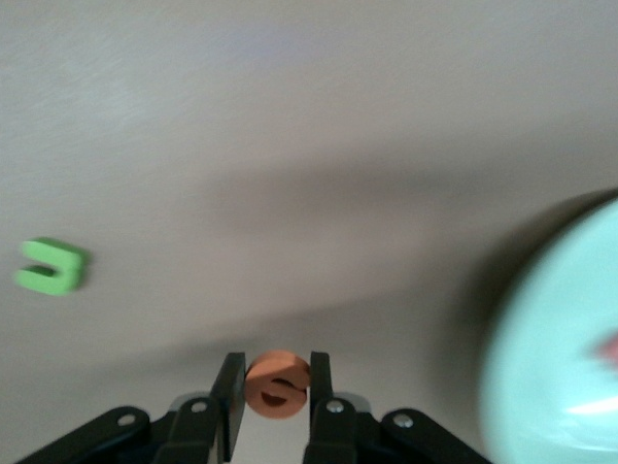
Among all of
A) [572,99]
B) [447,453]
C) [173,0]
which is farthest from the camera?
[572,99]

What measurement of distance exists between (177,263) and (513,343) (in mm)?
173

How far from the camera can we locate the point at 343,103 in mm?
181

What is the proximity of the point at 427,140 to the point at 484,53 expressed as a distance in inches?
1.81

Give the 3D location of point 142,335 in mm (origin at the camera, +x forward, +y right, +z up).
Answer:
(198, -83, -52)

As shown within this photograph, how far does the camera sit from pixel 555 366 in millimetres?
216

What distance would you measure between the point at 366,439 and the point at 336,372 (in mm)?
104

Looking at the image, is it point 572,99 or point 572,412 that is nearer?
point 572,99

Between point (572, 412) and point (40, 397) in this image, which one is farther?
point (572, 412)

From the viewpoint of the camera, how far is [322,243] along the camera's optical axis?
195 mm

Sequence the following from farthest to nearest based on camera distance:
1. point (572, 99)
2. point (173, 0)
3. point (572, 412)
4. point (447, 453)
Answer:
point (572, 412), point (572, 99), point (173, 0), point (447, 453)

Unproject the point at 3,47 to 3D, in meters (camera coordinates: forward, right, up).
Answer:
(0.165, -0.128, 0.077)

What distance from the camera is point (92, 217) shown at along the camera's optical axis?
183 mm

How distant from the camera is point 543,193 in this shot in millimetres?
198

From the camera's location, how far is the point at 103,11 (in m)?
0.165

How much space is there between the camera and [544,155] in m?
0.194

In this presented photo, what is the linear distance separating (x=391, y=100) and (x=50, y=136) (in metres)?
0.154

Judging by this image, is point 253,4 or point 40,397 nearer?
point 253,4

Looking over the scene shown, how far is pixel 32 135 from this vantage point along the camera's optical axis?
173 mm

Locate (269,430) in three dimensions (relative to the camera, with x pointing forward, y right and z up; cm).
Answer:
(21.7, -2.2, -10.9)

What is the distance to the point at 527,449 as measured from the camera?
21.9 cm

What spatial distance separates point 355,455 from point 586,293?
178 millimetres
